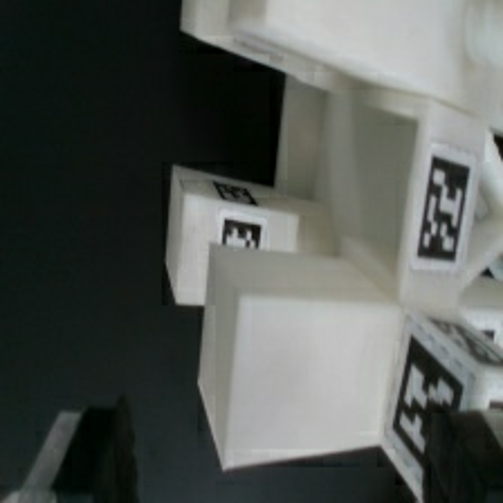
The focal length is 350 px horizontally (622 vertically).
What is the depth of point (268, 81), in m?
0.21
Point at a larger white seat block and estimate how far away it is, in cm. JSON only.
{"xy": [299, 353], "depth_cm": 11.0}
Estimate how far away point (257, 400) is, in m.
0.11
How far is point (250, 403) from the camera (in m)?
0.10
